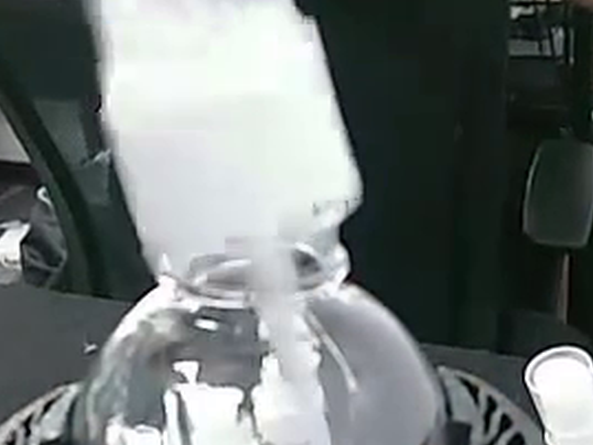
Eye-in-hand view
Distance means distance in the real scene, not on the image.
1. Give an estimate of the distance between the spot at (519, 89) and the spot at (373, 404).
1193 mm
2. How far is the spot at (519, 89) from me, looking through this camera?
1260 mm
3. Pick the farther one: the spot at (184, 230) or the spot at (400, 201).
the spot at (400, 201)
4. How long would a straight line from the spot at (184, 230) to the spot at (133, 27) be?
22 mm
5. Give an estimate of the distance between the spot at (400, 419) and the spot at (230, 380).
20 mm
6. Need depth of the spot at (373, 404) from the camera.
114 mm
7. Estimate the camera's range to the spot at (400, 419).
115 mm
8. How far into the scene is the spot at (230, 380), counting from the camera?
111 mm
